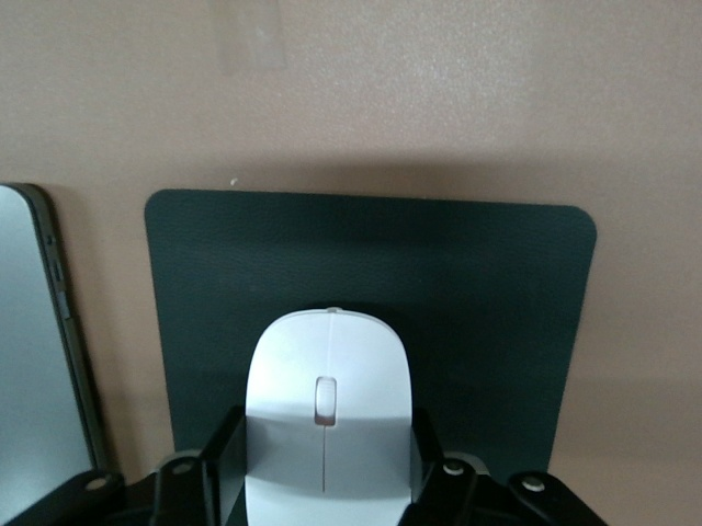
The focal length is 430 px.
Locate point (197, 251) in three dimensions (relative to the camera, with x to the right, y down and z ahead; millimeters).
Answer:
(-59, -6, 161)

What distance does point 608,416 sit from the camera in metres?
0.169

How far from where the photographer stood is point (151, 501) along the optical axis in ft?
0.347

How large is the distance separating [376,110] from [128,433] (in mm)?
176

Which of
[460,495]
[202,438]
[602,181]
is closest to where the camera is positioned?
[460,495]

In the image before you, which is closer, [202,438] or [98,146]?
[98,146]

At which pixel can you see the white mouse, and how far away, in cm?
(328,400), 14.2 cm

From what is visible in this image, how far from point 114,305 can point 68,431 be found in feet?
0.197

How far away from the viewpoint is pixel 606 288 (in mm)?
153

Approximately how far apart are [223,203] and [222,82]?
0.135ft

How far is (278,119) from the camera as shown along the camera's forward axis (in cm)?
14.5

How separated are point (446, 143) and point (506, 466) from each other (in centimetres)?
13.5

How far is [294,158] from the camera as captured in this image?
0.489 ft

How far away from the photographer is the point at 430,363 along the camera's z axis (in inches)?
6.54

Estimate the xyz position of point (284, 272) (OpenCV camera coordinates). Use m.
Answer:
(-0.026, 0.002, 0.160)

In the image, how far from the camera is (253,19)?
0.137 m

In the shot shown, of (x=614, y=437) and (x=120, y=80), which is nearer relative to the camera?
(x=120, y=80)

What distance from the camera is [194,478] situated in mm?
110
